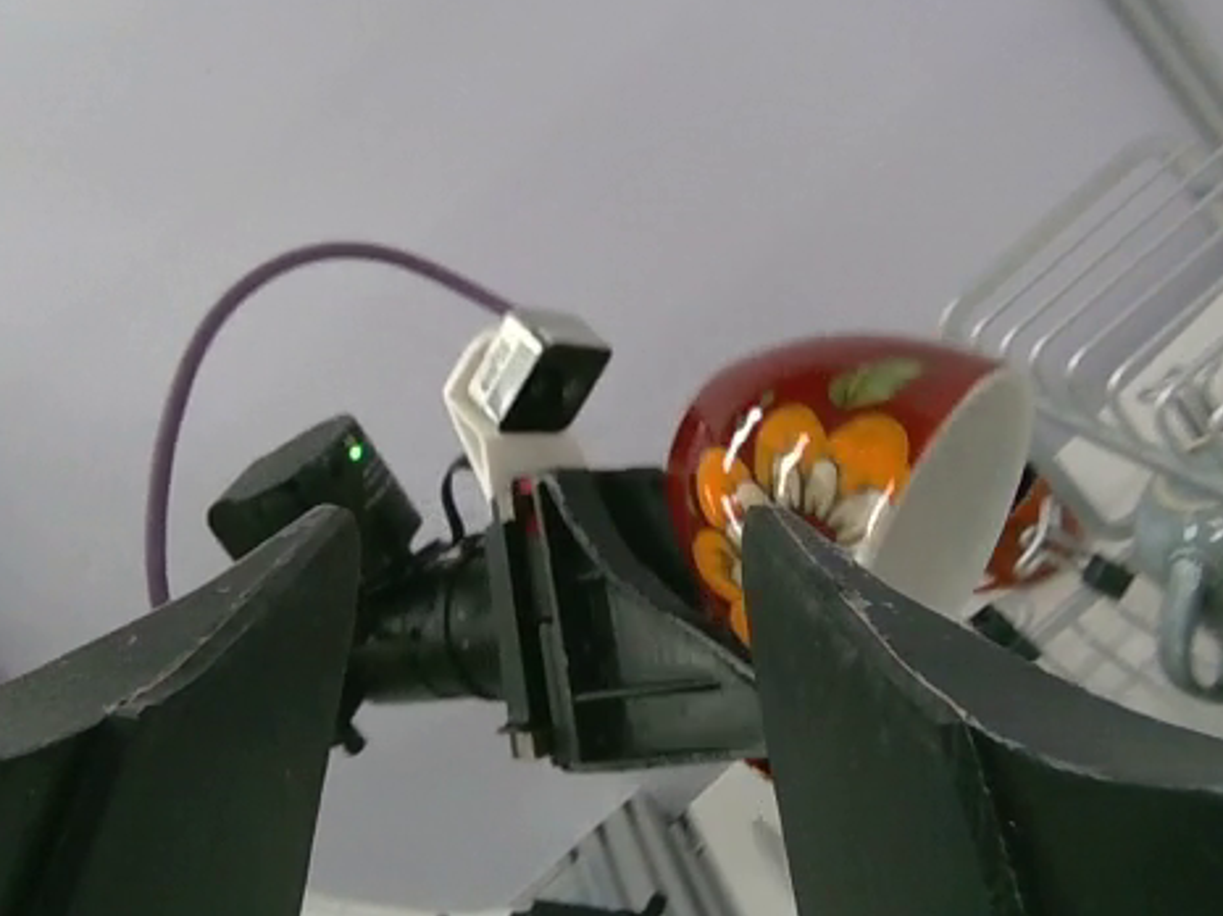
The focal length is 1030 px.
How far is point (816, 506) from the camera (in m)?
0.27
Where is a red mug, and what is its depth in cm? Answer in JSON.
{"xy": [892, 438], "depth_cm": 26.2}
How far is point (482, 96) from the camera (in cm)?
76.1
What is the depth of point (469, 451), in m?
0.38
